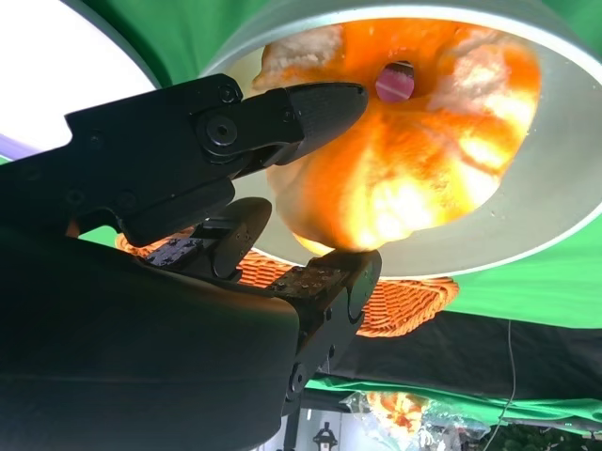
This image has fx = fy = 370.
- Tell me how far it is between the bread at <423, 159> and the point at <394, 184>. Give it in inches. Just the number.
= 0.5
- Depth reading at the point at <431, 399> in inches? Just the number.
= 32.7
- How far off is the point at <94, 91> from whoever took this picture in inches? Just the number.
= 10.0
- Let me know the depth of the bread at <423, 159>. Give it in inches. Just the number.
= 4.7
